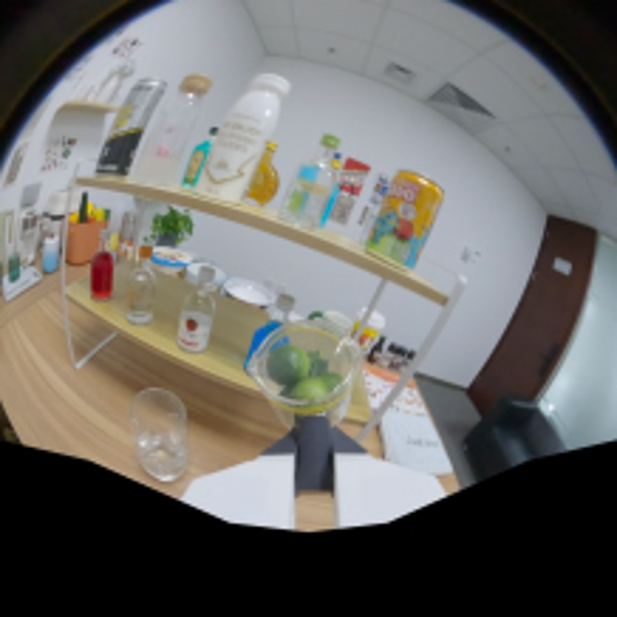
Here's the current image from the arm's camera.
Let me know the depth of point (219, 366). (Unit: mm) About 261 millimetres
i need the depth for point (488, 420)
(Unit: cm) About 136 centimetres
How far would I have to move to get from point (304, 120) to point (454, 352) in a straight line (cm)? About 270 centimetres
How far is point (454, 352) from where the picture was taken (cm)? About 234 centimetres
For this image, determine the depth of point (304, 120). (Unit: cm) About 160 centimetres
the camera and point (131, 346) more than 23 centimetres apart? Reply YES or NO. YES
